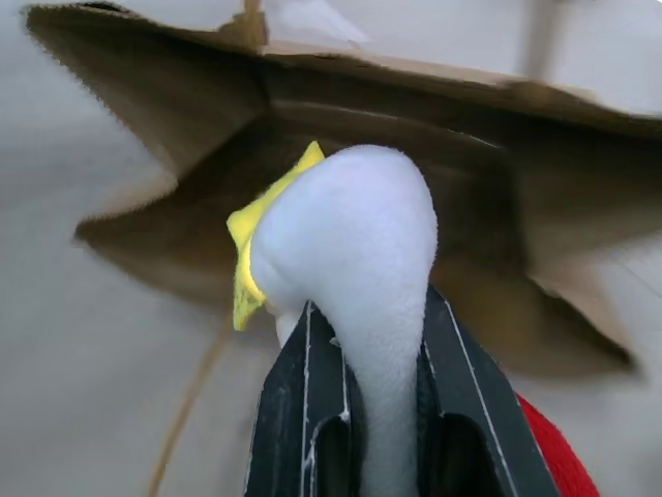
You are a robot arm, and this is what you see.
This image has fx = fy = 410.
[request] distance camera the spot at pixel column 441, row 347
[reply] ~2.5 inches
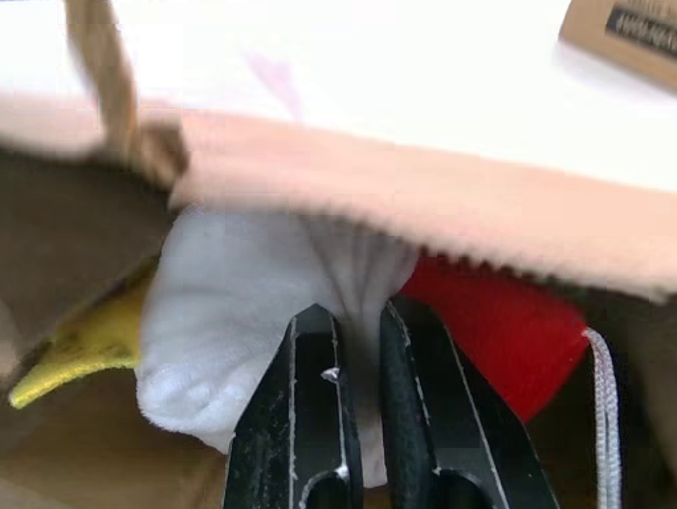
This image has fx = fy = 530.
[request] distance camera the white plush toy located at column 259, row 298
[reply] ~3.9 inches
